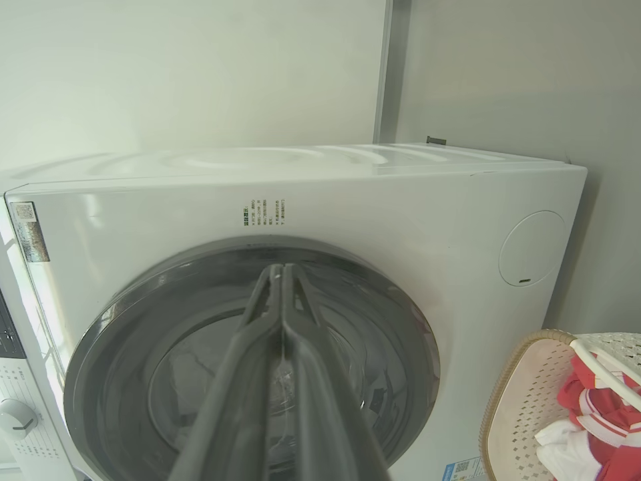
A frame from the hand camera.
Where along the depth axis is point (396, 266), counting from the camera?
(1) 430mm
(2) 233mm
(1) 430mm
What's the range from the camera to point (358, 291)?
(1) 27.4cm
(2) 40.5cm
(2) 40.5cm
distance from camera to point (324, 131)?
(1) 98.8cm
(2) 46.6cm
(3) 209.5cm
(1) 98.8cm
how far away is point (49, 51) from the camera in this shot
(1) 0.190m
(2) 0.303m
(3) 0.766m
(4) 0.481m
(3) 0.766m
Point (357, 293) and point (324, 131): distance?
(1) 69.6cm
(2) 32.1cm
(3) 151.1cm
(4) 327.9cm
(1) 69.6cm
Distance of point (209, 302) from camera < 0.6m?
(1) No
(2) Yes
(2) Yes
